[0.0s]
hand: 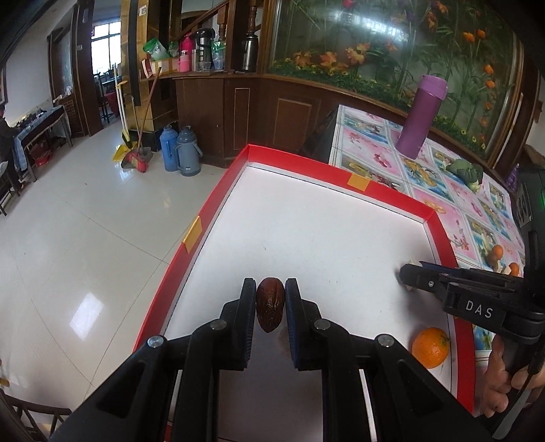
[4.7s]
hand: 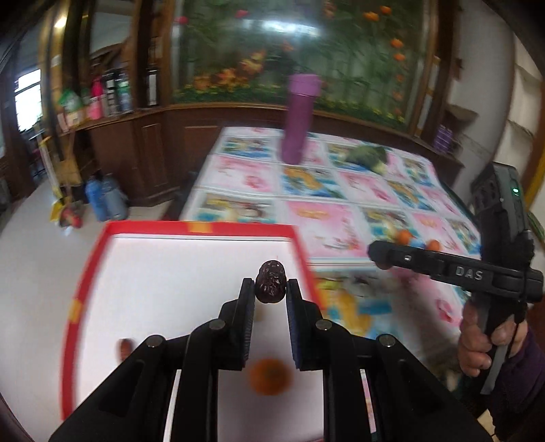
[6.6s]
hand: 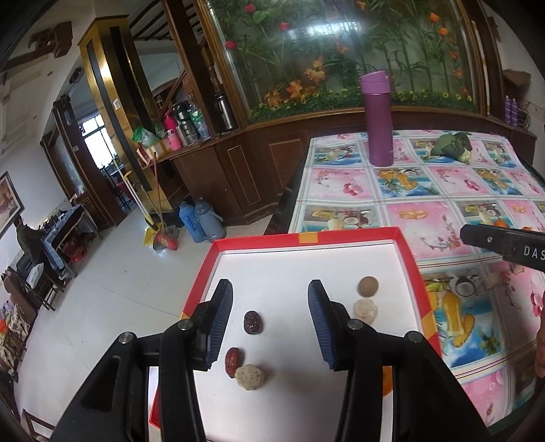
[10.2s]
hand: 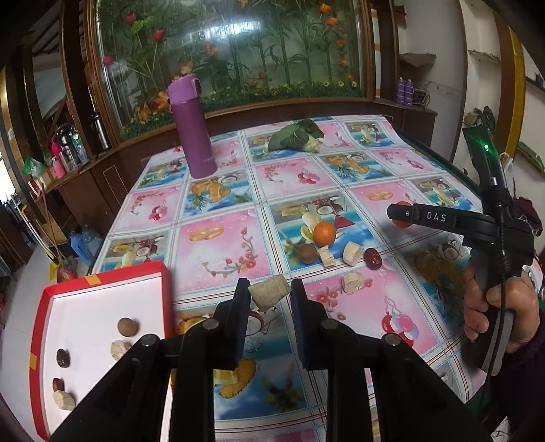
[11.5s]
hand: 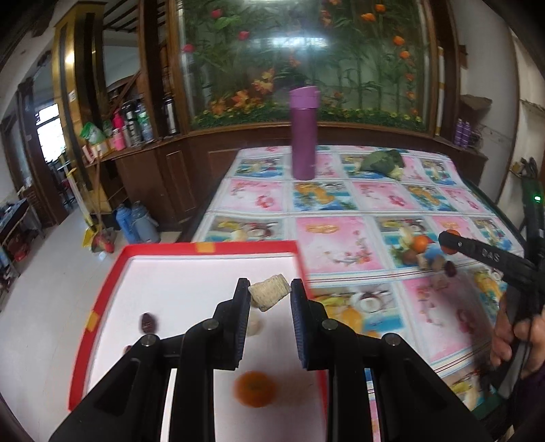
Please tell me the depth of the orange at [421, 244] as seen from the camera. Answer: Approximately 10.3 inches
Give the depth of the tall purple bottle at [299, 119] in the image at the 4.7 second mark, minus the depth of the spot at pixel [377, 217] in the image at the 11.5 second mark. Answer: 2.2 inches
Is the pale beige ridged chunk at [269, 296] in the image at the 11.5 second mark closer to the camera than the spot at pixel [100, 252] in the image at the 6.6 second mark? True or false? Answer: True
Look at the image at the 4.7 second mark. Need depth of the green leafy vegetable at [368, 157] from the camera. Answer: Approximately 20.4 inches
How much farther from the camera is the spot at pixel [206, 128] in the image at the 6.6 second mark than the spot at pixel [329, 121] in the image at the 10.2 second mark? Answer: 34.3 inches
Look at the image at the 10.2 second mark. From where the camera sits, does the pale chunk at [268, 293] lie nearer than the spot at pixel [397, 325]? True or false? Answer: True
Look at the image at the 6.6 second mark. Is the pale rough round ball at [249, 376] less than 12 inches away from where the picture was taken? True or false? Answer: True
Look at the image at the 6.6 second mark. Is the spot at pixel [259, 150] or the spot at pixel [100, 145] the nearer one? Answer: The spot at pixel [259, 150]
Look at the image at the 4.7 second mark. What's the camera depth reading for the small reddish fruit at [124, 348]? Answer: Approximately 5.3 inches
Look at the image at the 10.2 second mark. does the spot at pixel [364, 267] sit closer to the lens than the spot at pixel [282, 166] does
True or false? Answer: True
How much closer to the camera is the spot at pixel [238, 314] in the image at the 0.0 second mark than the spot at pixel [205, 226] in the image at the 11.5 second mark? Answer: 10.5 inches
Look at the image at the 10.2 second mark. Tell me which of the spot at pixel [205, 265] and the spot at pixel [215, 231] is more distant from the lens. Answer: The spot at pixel [215, 231]
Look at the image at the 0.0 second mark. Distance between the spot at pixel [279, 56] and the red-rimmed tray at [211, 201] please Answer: Approximately 56.5 inches
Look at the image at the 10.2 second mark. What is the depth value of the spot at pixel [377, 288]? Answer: Approximately 8.1 inches
